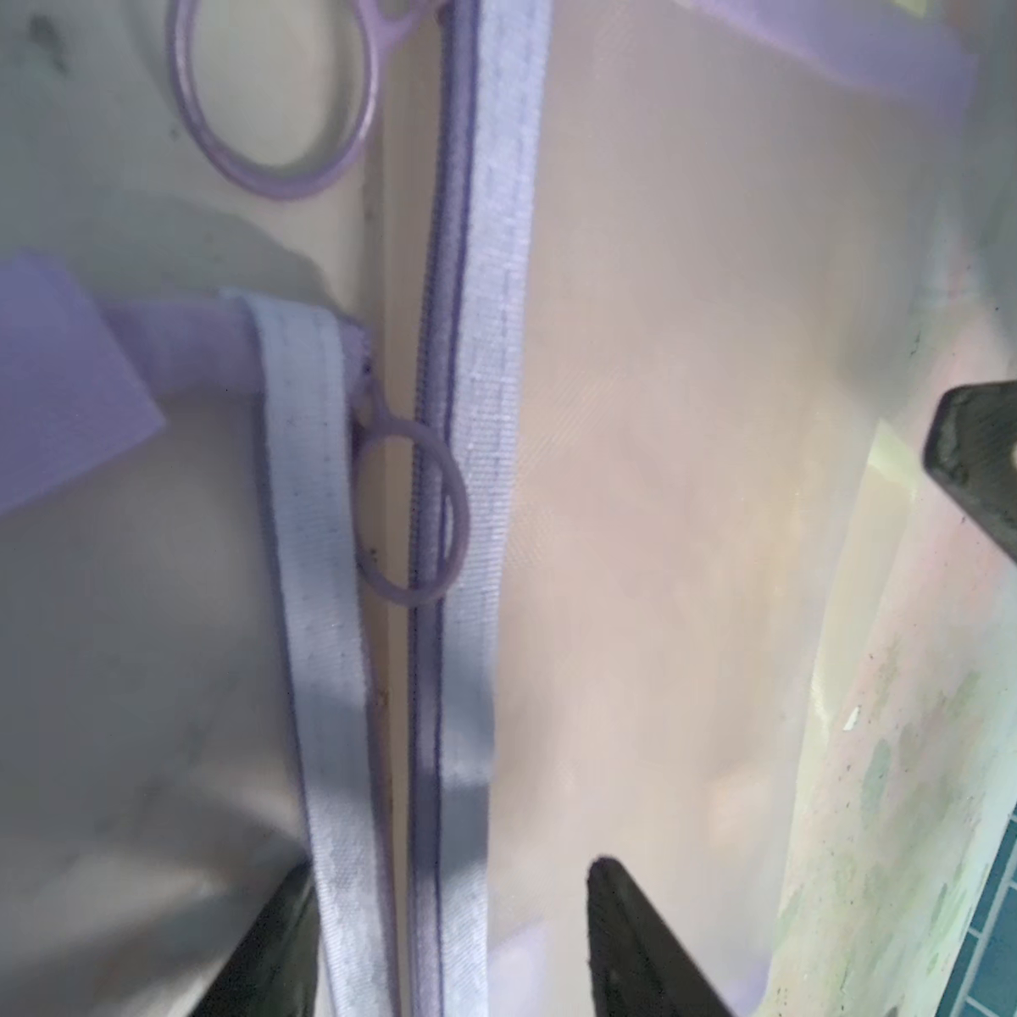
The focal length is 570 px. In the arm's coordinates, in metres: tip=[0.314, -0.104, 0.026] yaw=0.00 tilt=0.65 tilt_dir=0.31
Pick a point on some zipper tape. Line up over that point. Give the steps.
Zipper tape: pixel (478, 528)
Going straight down, the gripper lands at: (444, 854)
Gap right in the picture ≈ 0.008 m
Gap up in the picture ≈ 0.053 m
Picture right, in the arm's axes = (cos(yaw), sin(yaw)) = (cos(0.00), sin(0.00)) = (1.000, 0.000)
Picture up, in the arm's axes = (-sin(yaw), cos(yaw)) = (0.000, 1.000)
Move = gap right × picture right + gap up × picture up = 0.008 × (1.000, 0.000) + 0.053 × (0.000, 1.000) = (0.008, 0.053) m
New position = tip + move = (0.314, -0.104) + (0.008, 0.053) = (0.322, -0.051) m
Length of the move = √(0.008² + 0.053²) = 0.054 m
Already lined up (within 0.02 m)? 0.054 ≥ 0.02, so no
